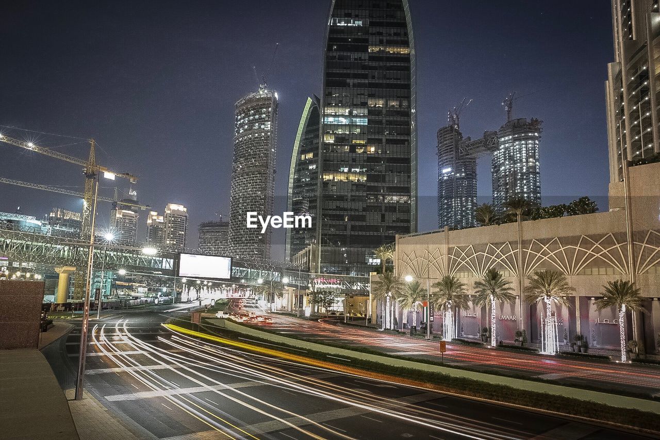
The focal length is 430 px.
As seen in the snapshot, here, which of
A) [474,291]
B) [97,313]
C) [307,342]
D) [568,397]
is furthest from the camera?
[97,313]

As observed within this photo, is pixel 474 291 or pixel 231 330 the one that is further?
pixel 474 291

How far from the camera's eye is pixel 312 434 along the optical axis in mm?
16438

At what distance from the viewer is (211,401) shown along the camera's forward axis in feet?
69.2

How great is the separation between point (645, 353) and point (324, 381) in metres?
37.3

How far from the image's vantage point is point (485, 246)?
210ft

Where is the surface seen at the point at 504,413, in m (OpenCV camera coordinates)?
(8.24, 9.13, 20.38)

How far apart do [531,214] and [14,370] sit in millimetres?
64001

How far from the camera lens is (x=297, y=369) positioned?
1233 inches

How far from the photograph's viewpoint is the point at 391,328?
254 feet

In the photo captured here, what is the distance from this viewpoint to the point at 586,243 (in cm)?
5128

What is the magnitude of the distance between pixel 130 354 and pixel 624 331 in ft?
149

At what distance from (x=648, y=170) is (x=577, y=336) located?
19.4m

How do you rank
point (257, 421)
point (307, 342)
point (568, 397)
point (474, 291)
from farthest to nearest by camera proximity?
1. point (474, 291)
2. point (307, 342)
3. point (568, 397)
4. point (257, 421)

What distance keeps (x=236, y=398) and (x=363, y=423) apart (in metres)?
7.31

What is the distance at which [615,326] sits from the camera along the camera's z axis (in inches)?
1930

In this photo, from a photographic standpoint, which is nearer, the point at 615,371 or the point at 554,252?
the point at 615,371

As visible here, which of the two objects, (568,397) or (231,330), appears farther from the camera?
(231,330)

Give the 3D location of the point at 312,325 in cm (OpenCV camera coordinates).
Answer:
(-321, 1909, 7794)

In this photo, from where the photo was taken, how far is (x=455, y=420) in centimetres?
1877

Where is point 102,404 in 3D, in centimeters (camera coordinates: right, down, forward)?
(-1044, 846, 1984)

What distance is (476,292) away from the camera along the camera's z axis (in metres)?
61.9

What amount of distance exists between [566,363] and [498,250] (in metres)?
24.2
